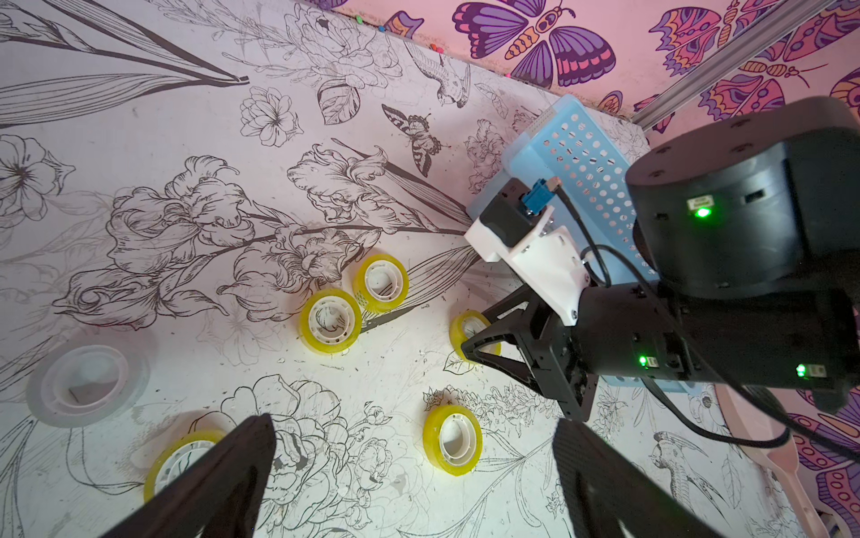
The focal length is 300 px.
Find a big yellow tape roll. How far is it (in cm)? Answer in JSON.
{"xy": [329, 320], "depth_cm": 25.2}
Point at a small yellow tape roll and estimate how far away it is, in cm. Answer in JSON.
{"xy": [452, 428], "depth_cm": 26.0}
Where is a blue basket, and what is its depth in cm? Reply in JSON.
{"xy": [565, 148], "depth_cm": 39.5}
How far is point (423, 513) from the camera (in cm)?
23.3
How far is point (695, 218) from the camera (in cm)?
12.5
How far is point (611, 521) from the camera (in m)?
0.078
